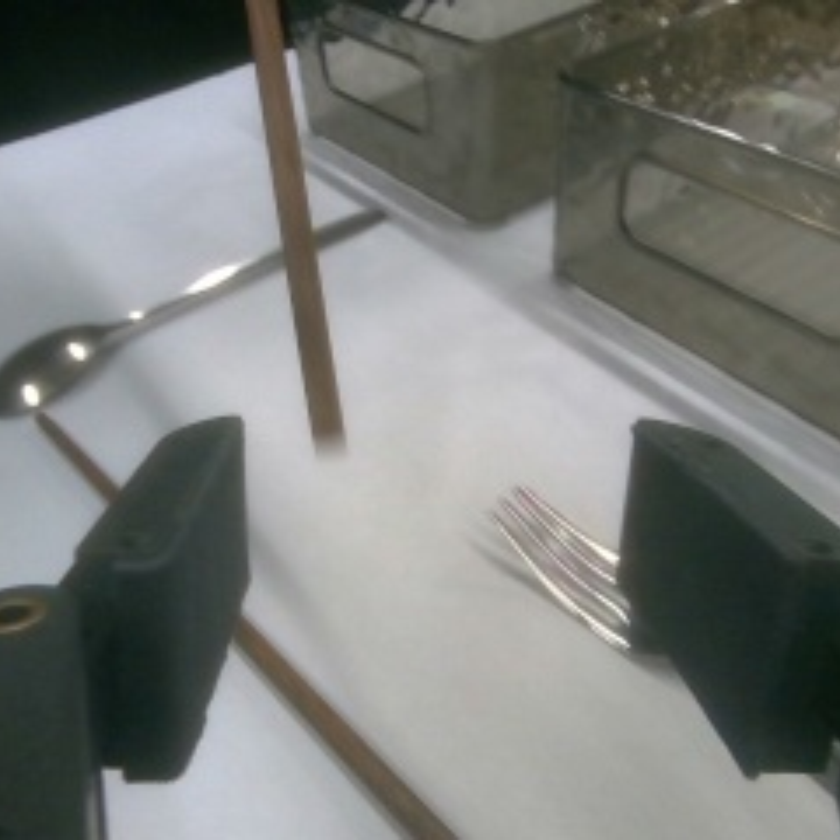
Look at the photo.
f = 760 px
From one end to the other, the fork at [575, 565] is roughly 4 centimetres.
